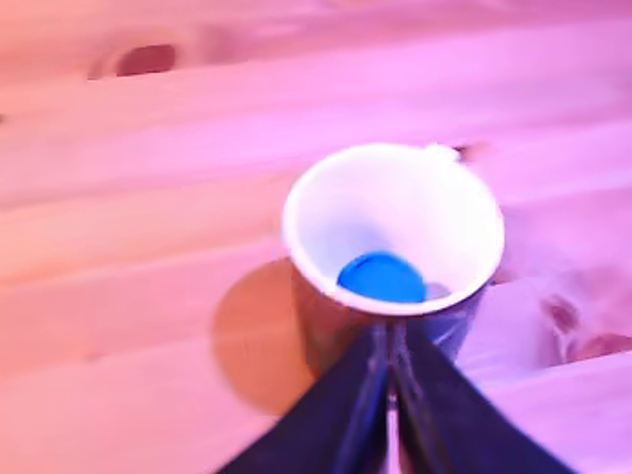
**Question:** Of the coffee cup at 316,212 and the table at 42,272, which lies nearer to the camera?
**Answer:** coffee cup

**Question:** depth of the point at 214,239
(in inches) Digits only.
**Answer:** 15.6

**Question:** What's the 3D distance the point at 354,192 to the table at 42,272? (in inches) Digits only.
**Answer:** 5.8

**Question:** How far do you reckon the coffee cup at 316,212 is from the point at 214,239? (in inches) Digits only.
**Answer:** 3.3

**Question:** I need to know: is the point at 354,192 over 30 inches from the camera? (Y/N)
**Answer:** N.

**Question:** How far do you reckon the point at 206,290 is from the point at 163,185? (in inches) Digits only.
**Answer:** 2.7

